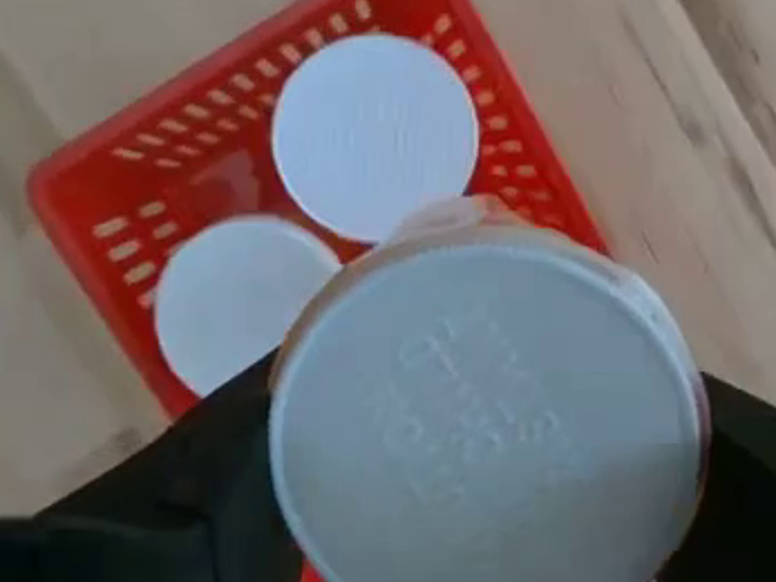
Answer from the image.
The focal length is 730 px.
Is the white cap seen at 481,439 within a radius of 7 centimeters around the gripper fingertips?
Yes
